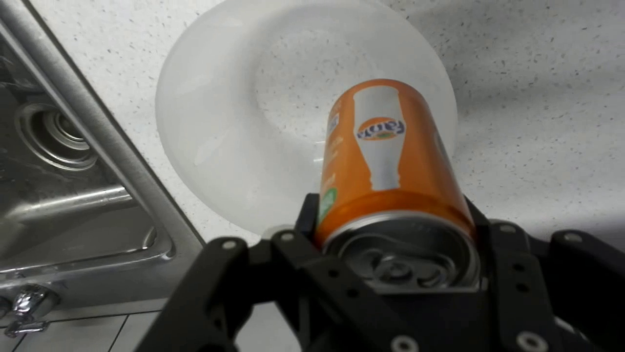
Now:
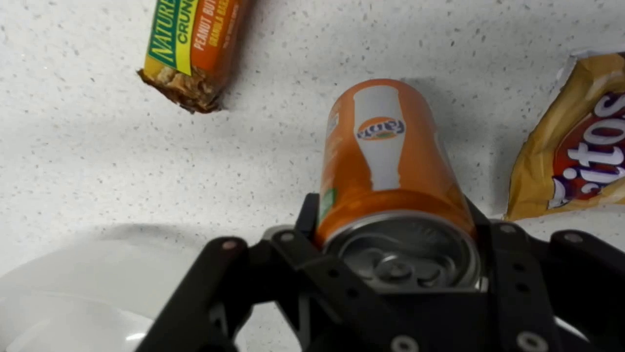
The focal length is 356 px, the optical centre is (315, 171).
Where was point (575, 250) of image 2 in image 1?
on the gripper
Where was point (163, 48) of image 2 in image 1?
out of view
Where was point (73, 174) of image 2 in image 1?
out of view
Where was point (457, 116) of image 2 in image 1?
out of view
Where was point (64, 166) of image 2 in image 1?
out of view
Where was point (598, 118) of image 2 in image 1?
out of view
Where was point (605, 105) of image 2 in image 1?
out of view
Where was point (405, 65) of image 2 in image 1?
out of view
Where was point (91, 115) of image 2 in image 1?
out of view
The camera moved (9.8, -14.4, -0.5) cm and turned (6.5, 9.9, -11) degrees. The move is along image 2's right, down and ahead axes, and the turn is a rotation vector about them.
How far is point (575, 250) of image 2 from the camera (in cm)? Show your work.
Same point in image 1: it moves with the camera, so can't triangulate
Depth by eye: about 11.0 cm
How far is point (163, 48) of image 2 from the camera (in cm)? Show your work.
Same point in image 1: out of view, so can't triangulate
Depth by eye: about 18.7 cm
